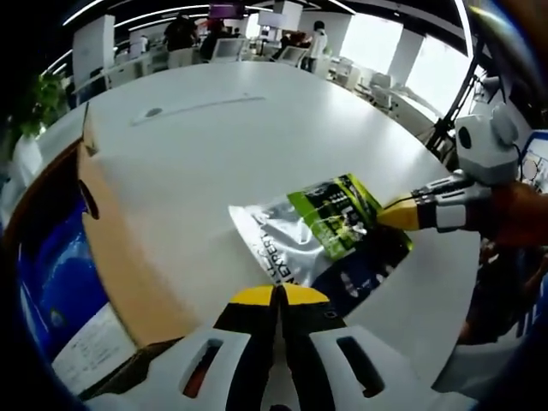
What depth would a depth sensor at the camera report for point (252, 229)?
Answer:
Maybe 141 mm.
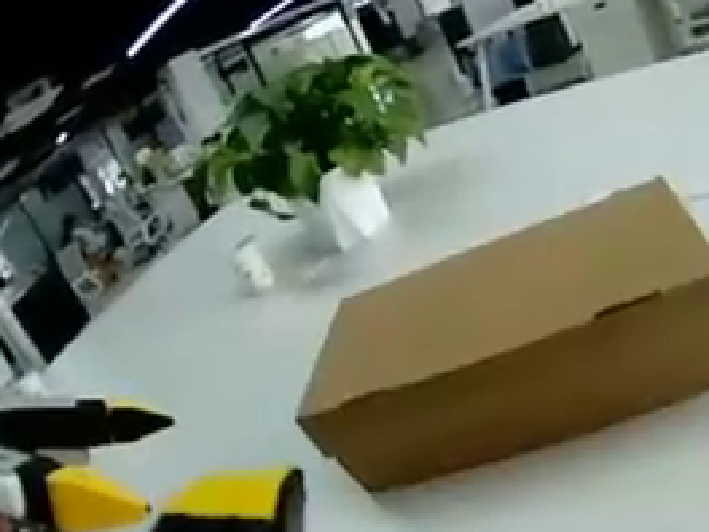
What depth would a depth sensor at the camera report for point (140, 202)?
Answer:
Maybe 5111 mm.
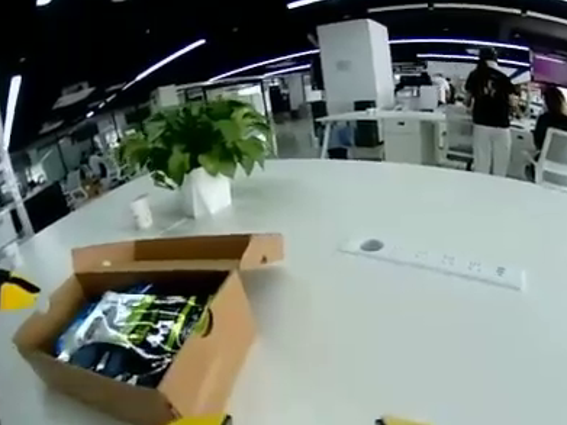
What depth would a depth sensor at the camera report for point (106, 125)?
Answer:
Maybe 5236 mm.
